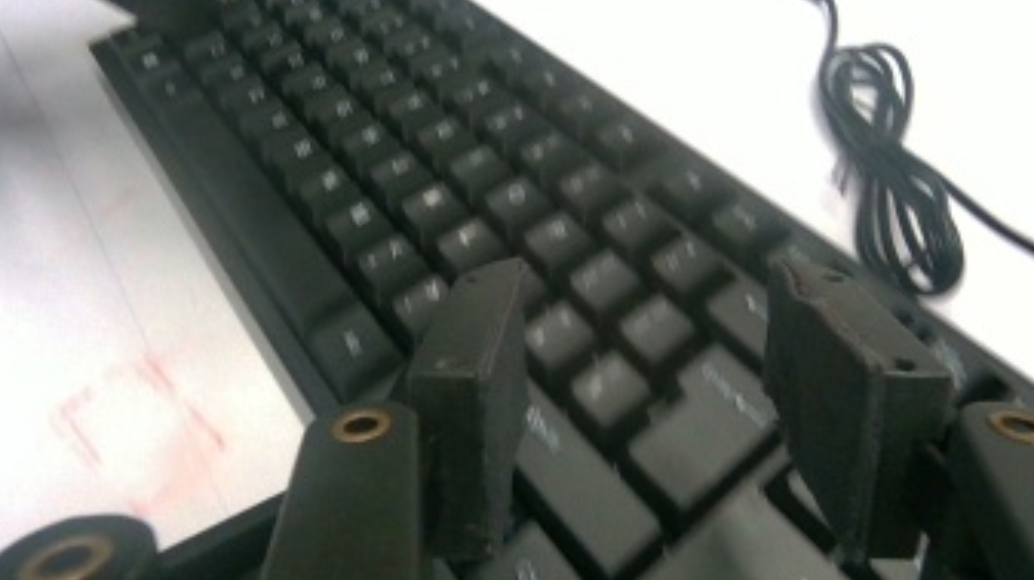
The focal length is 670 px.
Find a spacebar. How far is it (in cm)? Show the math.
Location: (305, 286)
Edge pixels: (228, 227), (277, 195)
Span in the image = sqrt((277 - 228)^2 + (227 - 195)^2) = 59 px
Real span: about 1.6 cm
Depth = focal length * real span / span in the image = 670 * 1.6 / 59 = 18.2 cm
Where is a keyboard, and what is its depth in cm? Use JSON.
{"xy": [388, 148], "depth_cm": 20.4}
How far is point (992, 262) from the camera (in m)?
0.198
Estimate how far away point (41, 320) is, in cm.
19.1
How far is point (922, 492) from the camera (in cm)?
7.4
